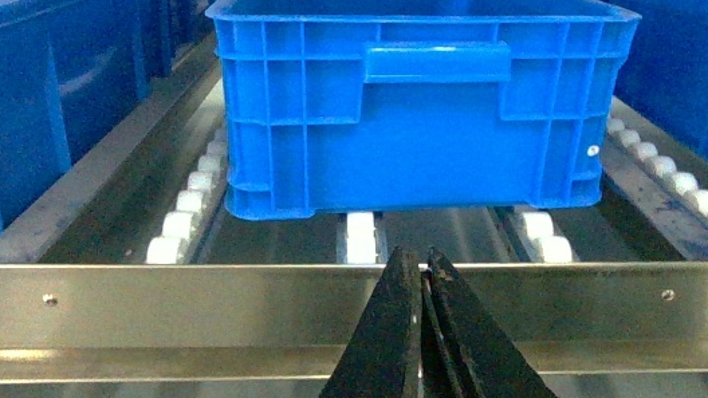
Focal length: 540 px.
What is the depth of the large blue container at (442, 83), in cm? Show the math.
Real span: about 29.2 cm
Edges: (226, 92), (614, 77)
Span in the image = sqrt((614 - 226)^2 + (92 - 77)^2) = 388 px
Depth = focal length * real span / span in the image = 540 * 29.2 / 388 = 40.6 cm
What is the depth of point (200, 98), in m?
0.748
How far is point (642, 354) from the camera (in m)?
0.386
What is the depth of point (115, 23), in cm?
57.5
